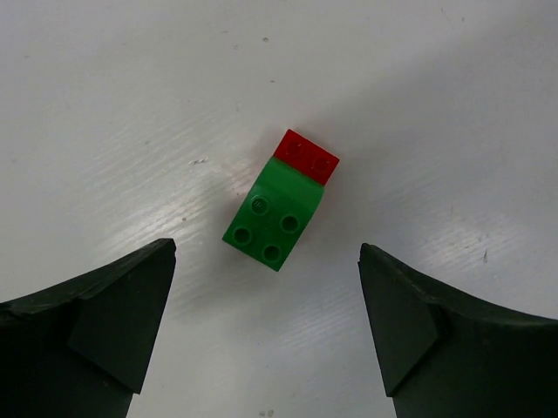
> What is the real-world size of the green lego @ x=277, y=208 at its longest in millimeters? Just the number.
47
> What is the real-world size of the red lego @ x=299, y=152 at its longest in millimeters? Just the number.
30
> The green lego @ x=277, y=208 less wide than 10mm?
Nope
